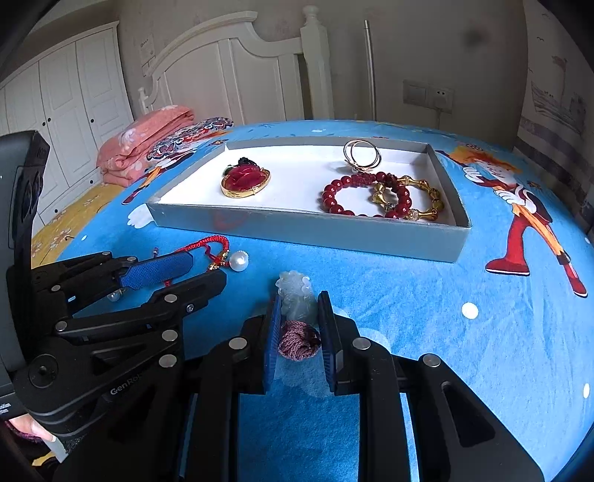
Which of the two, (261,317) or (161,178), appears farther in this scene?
(161,178)

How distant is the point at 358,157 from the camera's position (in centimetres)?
26.5

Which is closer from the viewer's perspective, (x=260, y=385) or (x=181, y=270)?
(x=260, y=385)

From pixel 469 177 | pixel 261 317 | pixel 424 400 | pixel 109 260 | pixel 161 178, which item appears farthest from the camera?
pixel 161 178

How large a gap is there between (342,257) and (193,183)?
21.6 centimetres

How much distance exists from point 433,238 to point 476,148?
37.0cm

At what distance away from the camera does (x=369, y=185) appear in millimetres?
219

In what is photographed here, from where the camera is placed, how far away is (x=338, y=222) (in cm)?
14.4

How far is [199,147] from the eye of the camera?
0.44m

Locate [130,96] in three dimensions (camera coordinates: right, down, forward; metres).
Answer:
(-1.551, -1.376, 1.340)

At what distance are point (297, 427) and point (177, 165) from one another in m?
0.45

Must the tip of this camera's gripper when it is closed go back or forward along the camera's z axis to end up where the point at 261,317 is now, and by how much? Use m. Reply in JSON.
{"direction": "back", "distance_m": 0.030}

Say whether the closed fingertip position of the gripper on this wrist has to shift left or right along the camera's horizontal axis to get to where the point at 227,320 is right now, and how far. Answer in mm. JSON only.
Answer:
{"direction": "left", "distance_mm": 45}

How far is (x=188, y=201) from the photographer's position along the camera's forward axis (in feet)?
0.82

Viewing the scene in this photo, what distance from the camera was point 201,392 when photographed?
0.171 feet

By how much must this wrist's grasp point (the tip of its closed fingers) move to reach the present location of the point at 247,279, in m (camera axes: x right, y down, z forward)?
(-0.037, -0.013, 0.025)

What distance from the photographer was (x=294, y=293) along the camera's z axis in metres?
0.12

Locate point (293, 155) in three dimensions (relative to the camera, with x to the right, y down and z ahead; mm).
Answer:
(-7, -119, 289)

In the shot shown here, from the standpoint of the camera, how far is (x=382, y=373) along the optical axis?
0.06 metres

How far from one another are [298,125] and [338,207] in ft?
1.16

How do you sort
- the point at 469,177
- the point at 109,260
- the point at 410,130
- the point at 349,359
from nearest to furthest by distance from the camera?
the point at 349,359
the point at 109,260
the point at 469,177
the point at 410,130

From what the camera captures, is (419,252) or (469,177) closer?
(419,252)

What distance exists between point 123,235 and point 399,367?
1.014ft

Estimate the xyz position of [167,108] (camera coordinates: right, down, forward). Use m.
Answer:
(-0.713, -0.747, 0.929)

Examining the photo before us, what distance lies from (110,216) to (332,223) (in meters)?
0.36

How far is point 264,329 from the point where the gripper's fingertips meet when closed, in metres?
0.04

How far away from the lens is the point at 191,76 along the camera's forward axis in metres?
0.89
